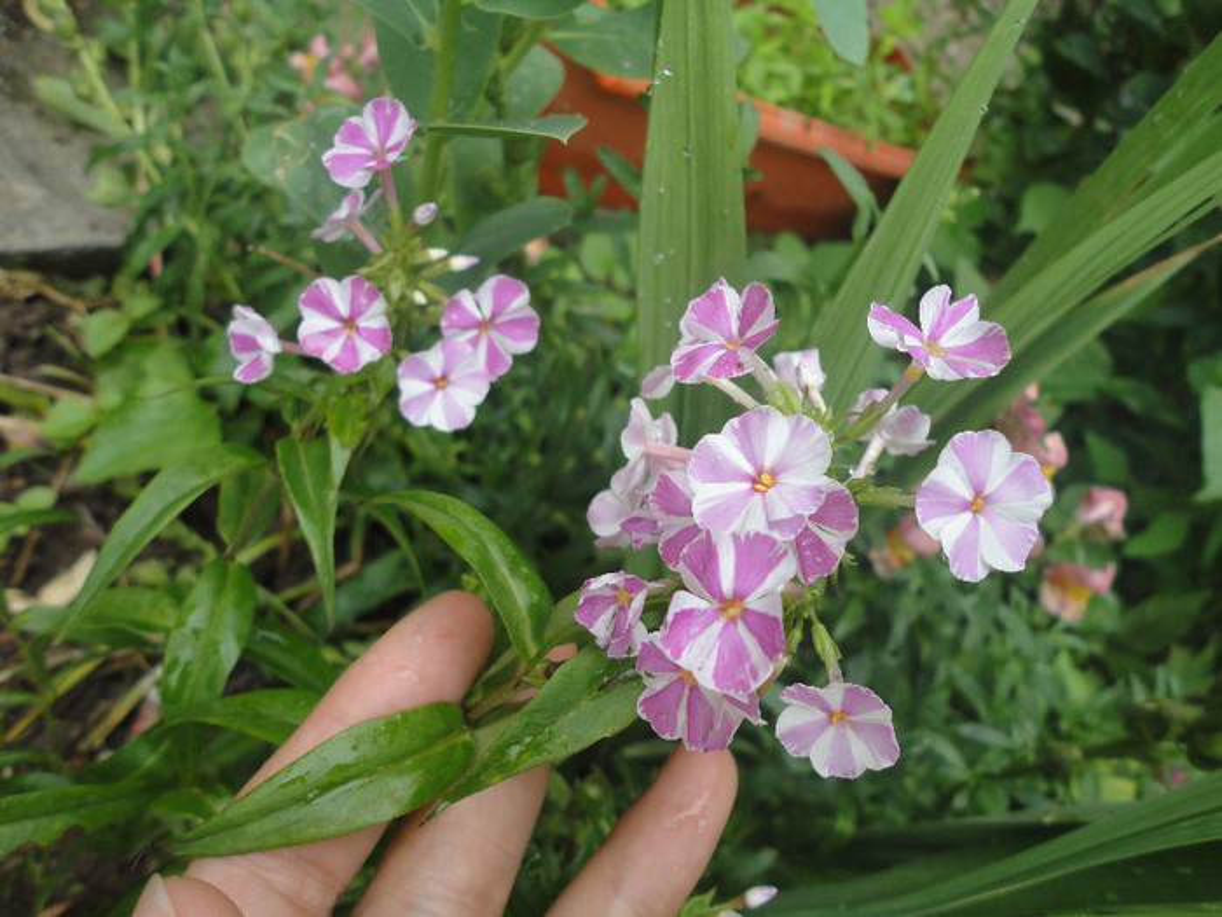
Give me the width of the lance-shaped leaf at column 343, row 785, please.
The lance-shaped leaf at column 343, row 785: about 1.6 centimeters.
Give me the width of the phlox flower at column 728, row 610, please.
The phlox flower at column 728, row 610: about 2.3 centimeters.
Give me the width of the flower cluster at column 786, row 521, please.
The flower cluster at column 786, row 521: about 7.9 centimeters.
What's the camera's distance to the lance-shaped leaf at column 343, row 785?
19.8 centimeters or so.
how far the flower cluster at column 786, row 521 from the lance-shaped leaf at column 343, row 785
8.9 centimeters or so.
